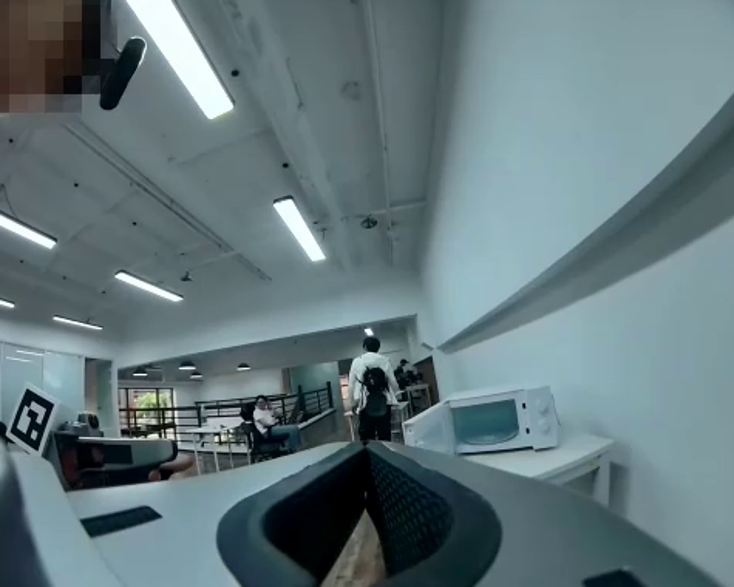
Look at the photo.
In terms of distance to the camera, which is greater: pixel column 187, row 209 or pixel column 176, row 297?
pixel column 176, row 297

Depth ordering question: pixel column 382, row 434 in front of pixel column 359, row 294 relative to the camera?
yes

Depth of pixel column 312, row 144 from the viewer? Use metres. Just the number.
2.01

Please give distance of pixel column 359, row 294 from pixel column 176, row 297. Use metres. Just the number.
3.01

Give me the direct distance from pixel column 187, row 209 to pixel column 334, row 309. Use metres. Just the number.
2.66

